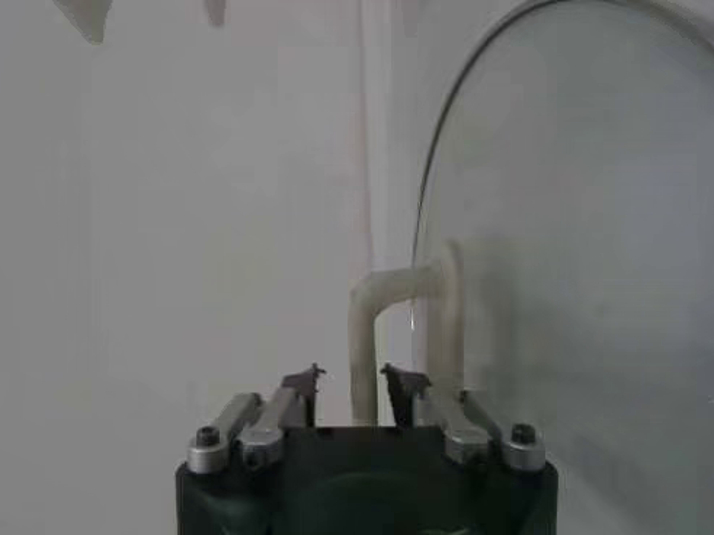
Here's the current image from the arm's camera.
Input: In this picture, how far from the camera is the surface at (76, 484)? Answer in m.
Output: 0.491 meters
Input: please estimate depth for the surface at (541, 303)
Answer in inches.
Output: 7.8 inches
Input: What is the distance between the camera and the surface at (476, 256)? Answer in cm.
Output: 26.1 centimeters
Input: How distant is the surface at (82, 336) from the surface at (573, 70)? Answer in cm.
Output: 50.2 centimeters
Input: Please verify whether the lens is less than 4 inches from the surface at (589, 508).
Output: no
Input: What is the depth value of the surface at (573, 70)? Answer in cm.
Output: 16.8 centimeters
